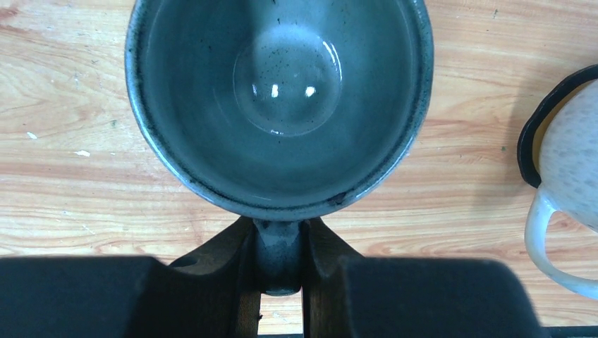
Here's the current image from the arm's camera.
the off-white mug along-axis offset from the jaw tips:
14mm
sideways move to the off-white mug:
right by 151mm
